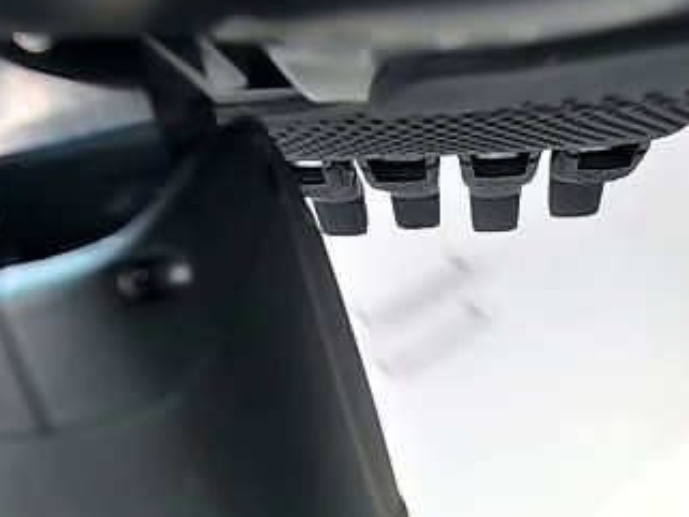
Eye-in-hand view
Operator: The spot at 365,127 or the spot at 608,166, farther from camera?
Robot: spot at 608,166
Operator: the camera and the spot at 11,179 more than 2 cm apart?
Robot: yep
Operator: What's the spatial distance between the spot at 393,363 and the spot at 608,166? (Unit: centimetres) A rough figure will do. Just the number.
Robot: 57
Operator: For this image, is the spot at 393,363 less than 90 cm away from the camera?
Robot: yep
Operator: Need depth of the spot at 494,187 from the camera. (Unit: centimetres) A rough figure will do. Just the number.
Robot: 13
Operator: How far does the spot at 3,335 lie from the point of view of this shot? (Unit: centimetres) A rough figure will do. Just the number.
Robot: 4
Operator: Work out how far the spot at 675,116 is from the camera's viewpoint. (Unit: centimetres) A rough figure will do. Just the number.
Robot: 8
